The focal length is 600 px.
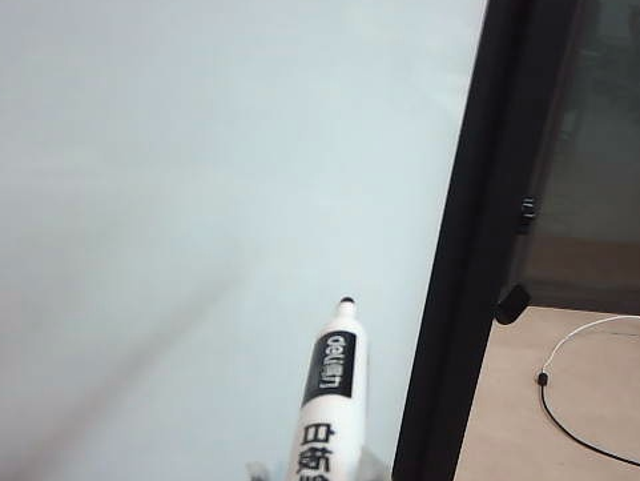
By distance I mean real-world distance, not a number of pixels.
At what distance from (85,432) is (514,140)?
0.952 feet

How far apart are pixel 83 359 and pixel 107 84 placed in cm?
15.2

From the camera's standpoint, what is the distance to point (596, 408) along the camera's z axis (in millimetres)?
1604

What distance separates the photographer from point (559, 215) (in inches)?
78.73

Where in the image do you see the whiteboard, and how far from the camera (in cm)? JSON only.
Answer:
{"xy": [176, 205], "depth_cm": 31.2}

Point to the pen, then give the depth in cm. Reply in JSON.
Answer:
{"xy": [330, 407], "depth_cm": 11.0}

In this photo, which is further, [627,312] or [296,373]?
[627,312]

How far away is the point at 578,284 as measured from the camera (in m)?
2.105

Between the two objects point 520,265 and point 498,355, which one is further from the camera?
point 520,265

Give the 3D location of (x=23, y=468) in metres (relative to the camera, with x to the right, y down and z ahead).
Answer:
(-0.177, 0.136, 0.375)

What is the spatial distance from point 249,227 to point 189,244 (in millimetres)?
33

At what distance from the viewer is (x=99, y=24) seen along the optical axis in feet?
0.919

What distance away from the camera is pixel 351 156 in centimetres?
29.9

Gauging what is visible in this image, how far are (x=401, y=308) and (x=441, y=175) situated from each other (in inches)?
3.09

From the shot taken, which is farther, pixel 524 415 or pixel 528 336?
pixel 528 336

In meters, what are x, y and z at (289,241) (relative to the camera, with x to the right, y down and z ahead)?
(-0.016, 0.001, 0.318)

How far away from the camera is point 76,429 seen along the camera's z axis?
36.4cm

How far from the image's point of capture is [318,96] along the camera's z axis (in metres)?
0.288

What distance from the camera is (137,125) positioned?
29.7cm
